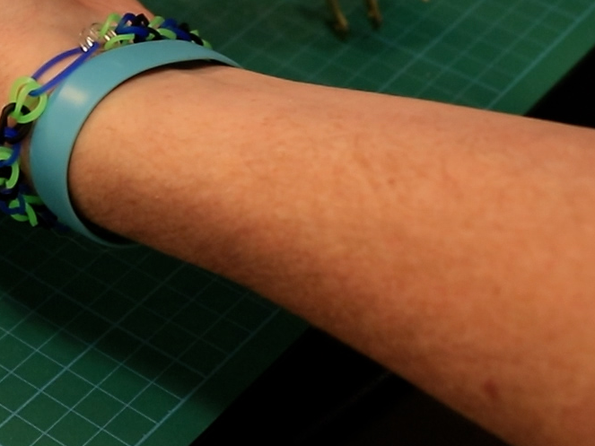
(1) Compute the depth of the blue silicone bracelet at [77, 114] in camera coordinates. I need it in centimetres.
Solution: 44.3 cm from the camera.
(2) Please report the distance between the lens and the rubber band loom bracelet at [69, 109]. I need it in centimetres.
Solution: Somewhere near 44.3 cm.
